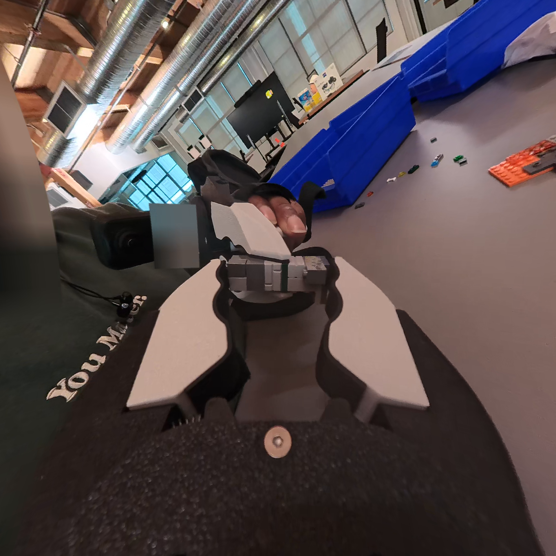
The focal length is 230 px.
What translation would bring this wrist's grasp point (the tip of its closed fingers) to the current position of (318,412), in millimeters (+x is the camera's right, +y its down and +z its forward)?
(33, 119, 47)

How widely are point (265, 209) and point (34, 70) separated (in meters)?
5.342

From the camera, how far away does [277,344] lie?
282 mm

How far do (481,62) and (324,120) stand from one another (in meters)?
0.887

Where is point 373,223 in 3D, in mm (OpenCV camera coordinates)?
(138, -79, 338)

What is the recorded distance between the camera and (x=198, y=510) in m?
0.041

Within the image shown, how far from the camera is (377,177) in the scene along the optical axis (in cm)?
44.2

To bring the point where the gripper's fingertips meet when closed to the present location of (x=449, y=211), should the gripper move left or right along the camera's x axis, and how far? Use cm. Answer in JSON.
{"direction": "right", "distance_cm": 19.2}

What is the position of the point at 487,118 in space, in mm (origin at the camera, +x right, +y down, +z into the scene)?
(316, -241, 352)

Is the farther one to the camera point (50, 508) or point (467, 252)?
point (467, 252)

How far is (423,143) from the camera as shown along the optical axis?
1.392 ft

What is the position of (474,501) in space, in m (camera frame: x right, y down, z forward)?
(0.037, 0.043, 0.045)

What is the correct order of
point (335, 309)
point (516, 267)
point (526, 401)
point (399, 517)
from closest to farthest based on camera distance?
1. point (399, 517)
2. point (335, 309)
3. point (526, 401)
4. point (516, 267)

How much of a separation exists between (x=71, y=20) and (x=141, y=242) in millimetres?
5056

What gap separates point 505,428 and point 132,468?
0.567 feet

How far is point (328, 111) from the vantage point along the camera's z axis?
4.467 ft

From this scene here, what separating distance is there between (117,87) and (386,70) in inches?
154.59

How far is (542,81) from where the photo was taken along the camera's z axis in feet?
1.081

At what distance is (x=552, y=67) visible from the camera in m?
0.339

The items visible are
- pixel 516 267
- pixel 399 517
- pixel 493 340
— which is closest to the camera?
pixel 399 517

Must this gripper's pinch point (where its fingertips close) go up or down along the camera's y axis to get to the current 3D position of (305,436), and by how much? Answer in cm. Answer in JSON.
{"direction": "down", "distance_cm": 4.3}

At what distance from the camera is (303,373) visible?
0.228 m

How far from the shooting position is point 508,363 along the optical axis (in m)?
0.141

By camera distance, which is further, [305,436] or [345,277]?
[345,277]

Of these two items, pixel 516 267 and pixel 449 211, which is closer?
pixel 516 267

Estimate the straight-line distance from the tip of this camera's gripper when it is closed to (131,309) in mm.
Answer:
190

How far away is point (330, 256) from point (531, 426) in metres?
0.245
